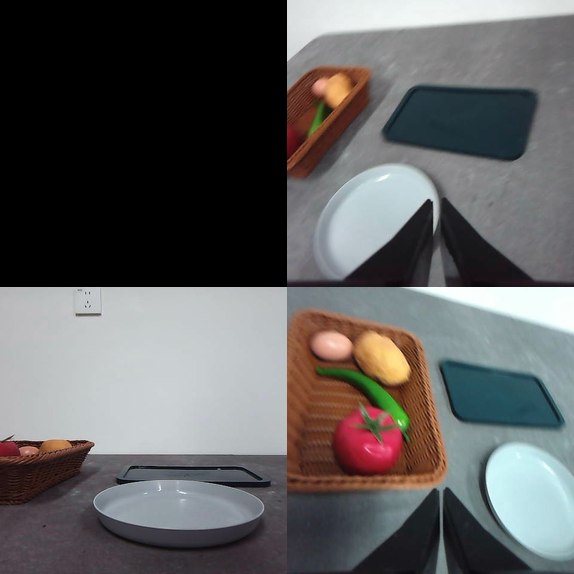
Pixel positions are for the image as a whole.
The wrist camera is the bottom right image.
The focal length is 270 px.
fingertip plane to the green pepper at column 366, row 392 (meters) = 0.284
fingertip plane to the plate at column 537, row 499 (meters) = 0.262
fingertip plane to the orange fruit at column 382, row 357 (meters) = 0.307
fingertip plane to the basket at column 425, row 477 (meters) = 0.164
